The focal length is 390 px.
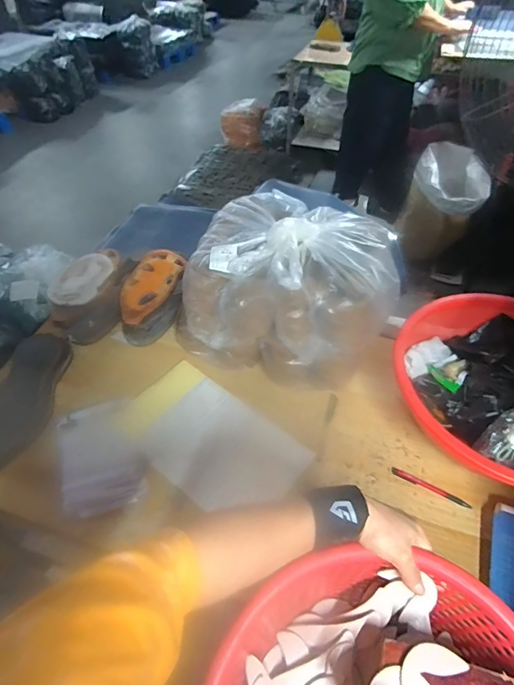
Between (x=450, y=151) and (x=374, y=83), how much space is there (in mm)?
552

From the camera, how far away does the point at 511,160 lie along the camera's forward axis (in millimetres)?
1630

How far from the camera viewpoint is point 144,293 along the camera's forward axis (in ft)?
2.946

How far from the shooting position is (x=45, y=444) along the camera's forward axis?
29.63 inches

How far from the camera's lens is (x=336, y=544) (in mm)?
378

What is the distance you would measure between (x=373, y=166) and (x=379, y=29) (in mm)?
677

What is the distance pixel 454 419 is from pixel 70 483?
69.7cm

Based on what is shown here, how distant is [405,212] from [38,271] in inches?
80.84

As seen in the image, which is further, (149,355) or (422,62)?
(422,62)

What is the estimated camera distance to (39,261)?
101.1 cm

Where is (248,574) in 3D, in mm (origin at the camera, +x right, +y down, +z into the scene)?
(-8, 203, 340)

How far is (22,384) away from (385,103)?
220.4 centimetres

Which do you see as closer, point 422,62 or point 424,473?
point 424,473

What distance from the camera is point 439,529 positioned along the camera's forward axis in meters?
0.644

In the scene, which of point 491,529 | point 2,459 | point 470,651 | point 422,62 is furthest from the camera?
point 422,62

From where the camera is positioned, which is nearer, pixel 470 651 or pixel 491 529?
pixel 470 651

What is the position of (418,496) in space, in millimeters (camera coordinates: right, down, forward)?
(289, 275, 694)

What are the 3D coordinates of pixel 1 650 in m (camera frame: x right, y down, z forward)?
(-0.139, 0.168, 0.212)

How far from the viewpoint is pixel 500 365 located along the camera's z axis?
0.764 meters

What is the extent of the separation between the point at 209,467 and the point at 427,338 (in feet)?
1.745

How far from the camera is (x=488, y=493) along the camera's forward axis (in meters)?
0.689

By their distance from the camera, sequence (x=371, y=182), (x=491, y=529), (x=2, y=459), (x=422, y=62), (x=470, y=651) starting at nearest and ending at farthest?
(x=470, y=651) < (x=491, y=529) < (x=2, y=459) < (x=422, y=62) < (x=371, y=182)

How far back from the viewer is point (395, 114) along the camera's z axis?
215.8 cm
